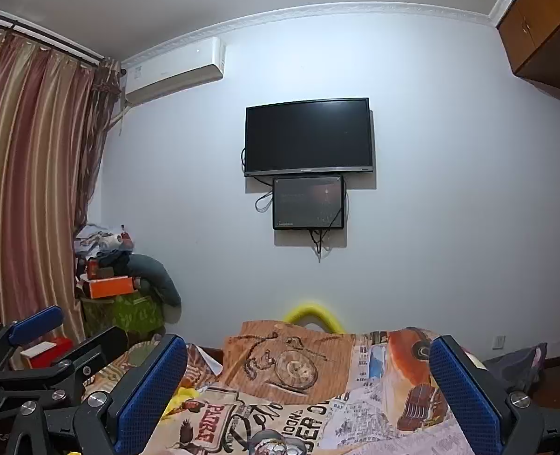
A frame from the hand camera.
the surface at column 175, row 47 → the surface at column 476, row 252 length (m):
2.60
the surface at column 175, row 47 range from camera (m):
1.89
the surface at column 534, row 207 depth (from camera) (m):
1.25
